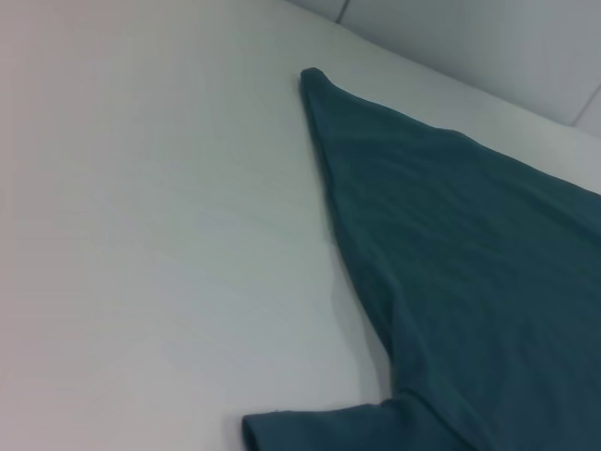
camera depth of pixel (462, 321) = 38.2 centimetres
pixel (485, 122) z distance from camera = 80.8 centimetres
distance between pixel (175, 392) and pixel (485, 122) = 65.2 centimetres
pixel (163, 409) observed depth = 23.6 centimetres
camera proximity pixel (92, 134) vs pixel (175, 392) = Pixel (175, 392)
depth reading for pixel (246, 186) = 40.6 centimetres
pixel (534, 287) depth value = 46.5 centimetres
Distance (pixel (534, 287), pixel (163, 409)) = 31.2 centimetres
